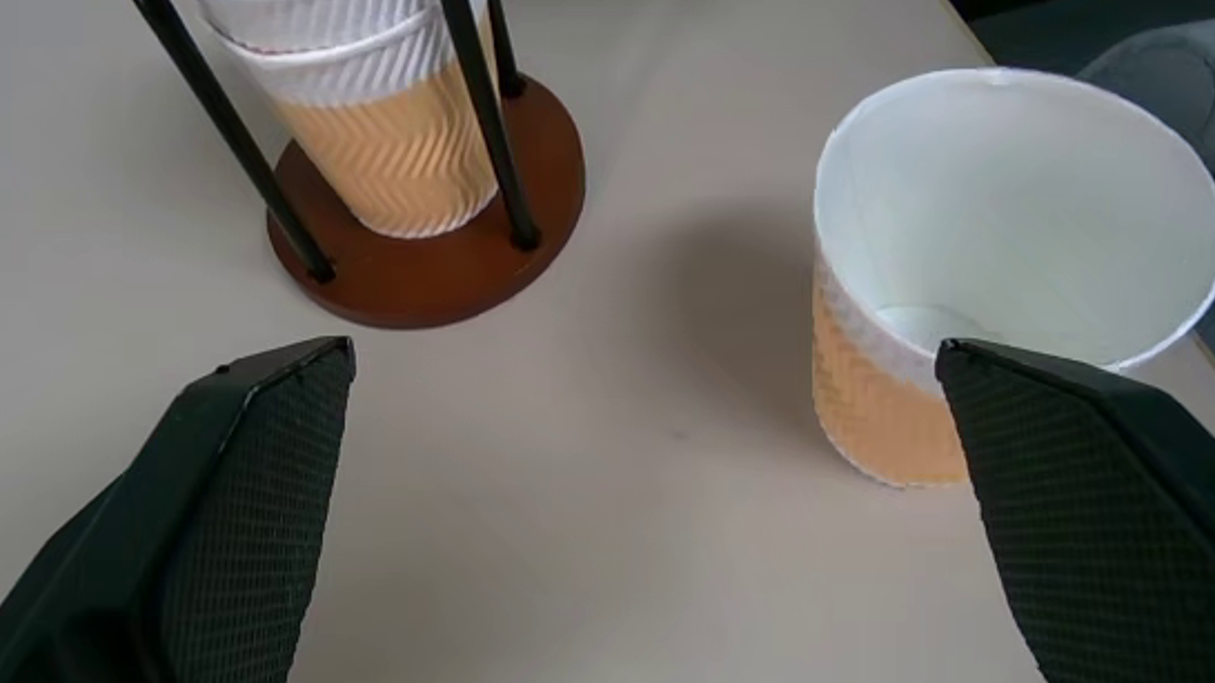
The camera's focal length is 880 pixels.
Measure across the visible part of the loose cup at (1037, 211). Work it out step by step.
Physical size ≈ 8.2 cm
Opposite edges: (813, 354), (1168, 129)
Size in the image = √((1168 - 813)² + (354 - 129)²) = 420 px
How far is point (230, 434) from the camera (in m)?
0.071
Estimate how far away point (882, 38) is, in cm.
29.9
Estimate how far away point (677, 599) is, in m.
0.218
